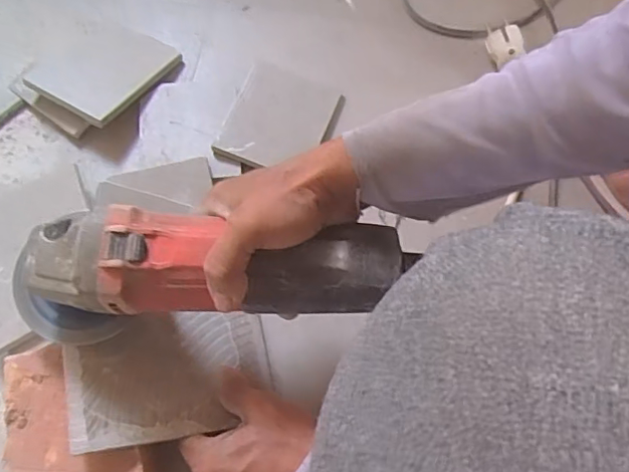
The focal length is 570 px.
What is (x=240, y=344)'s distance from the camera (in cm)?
45.8

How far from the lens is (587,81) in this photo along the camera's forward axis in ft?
0.944

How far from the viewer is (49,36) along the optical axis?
1.883 ft

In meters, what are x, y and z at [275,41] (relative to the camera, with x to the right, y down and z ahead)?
(-0.040, -0.202, 0.587)

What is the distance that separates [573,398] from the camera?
0.291ft

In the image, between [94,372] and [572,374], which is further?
[94,372]

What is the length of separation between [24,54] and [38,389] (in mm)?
339

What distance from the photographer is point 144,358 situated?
41.9cm

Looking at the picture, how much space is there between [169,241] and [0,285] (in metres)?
0.217

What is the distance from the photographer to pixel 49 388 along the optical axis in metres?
0.409

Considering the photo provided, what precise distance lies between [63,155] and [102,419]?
0.877 ft

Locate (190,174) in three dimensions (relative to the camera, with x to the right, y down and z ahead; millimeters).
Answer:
(-112, -56, 512)

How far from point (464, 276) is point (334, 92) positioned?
496 millimetres

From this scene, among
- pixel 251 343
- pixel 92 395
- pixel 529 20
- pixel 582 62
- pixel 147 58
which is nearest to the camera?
pixel 582 62

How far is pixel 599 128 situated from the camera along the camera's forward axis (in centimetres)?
29.3

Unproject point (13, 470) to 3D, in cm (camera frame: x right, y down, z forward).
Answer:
(-20.7, 16.1, 38.9)

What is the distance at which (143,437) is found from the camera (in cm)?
39.2

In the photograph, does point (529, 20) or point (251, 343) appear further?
point (529, 20)

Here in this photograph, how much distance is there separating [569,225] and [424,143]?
21.7 cm

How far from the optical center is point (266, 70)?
22.46 inches

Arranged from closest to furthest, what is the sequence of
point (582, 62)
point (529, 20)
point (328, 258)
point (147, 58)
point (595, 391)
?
point (595, 391)
point (582, 62)
point (328, 258)
point (147, 58)
point (529, 20)

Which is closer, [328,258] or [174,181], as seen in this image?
[328,258]

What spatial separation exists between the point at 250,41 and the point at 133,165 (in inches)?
6.89
